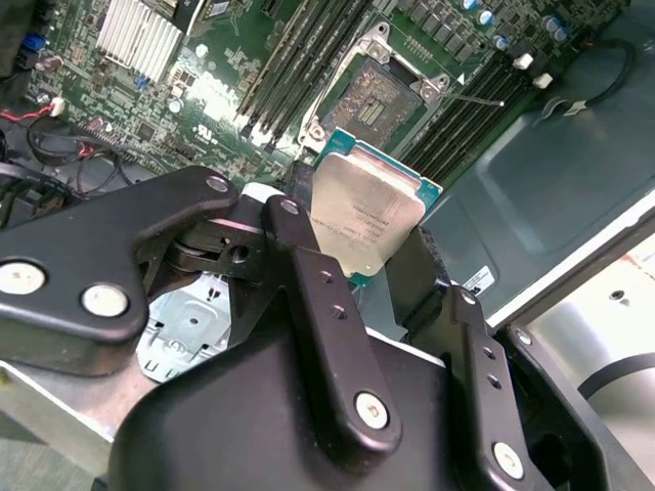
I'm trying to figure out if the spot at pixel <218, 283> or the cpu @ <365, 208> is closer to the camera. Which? cpu @ <365, 208>
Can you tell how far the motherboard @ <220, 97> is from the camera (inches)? 11.7
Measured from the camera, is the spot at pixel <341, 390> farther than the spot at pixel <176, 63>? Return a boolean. false
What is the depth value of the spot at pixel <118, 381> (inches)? 2.5
